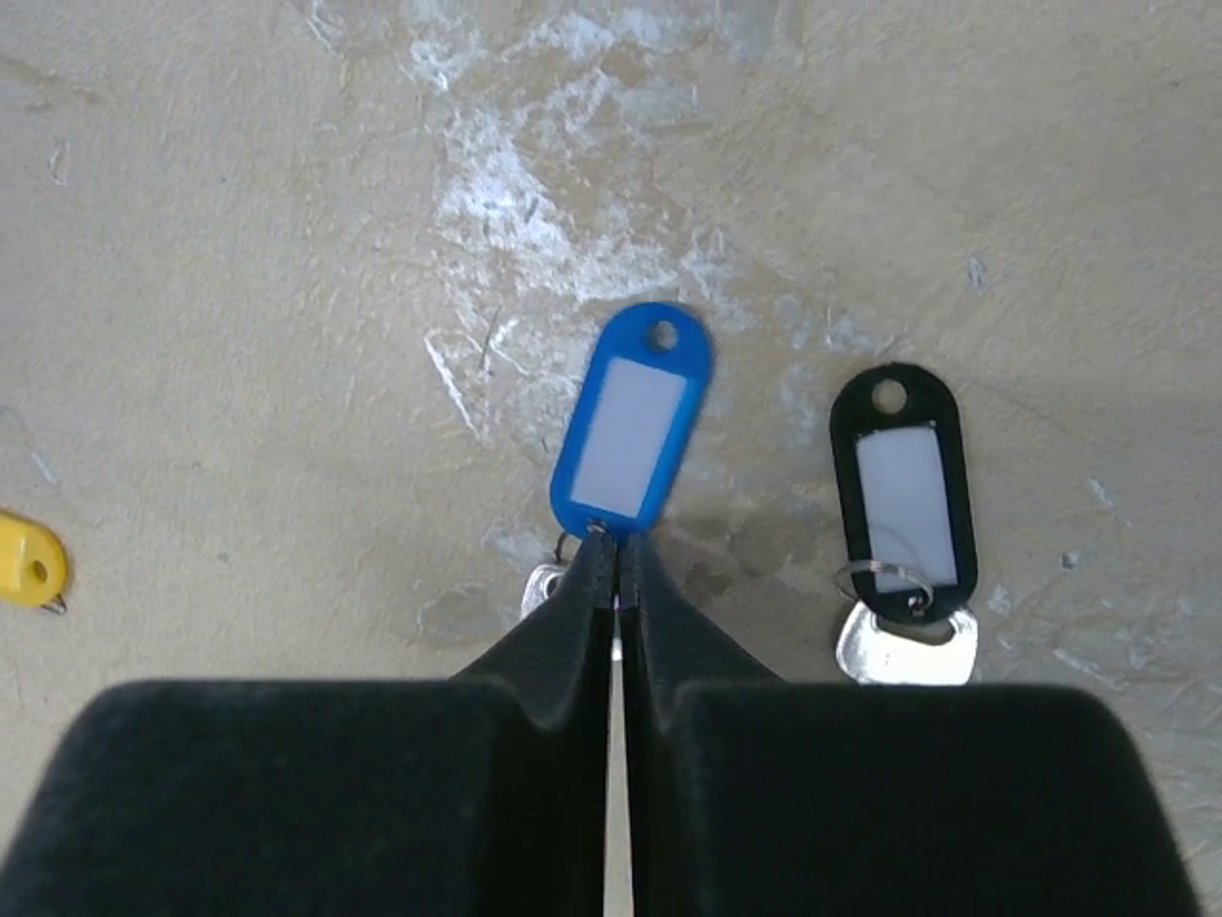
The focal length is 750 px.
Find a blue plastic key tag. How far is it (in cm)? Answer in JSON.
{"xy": [631, 419], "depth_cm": 14.5}
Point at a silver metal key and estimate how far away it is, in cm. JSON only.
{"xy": [907, 652], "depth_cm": 14.4}
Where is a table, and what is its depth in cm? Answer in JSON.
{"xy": [231, 287], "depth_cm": 16.1}
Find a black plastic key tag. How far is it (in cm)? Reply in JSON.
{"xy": [902, 480], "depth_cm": 13.5}
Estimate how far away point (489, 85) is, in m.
0.139
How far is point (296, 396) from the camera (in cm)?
16.3
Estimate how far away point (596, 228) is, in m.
0.140
